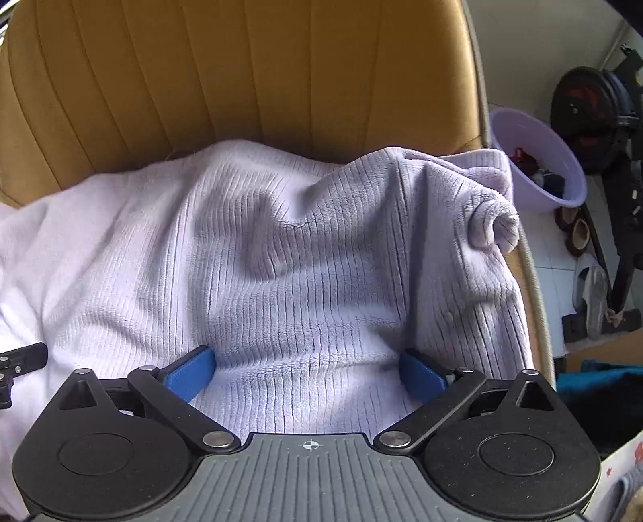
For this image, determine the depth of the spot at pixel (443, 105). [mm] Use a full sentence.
Along the camera's viewing axis, the spot at pixel (443, 105) is 153 mm out.
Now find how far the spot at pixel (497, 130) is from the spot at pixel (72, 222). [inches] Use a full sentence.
The spot at pixel (497, 130) lies at a distance from the spot at pixel (72, 222) of about 46.8 in.
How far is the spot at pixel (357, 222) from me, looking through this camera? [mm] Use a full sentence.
The spot at pixel (357, 222) appears at a camera distance of 143 mm.
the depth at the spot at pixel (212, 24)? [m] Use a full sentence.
From where the picture was taken, the spot at pixel (212, 24) is about 0.133 m away.
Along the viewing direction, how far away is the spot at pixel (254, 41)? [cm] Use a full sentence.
Along the camera's viewing axis, the spot at pixel (254, 41) is 14.4 cm out.
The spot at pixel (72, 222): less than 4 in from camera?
No.
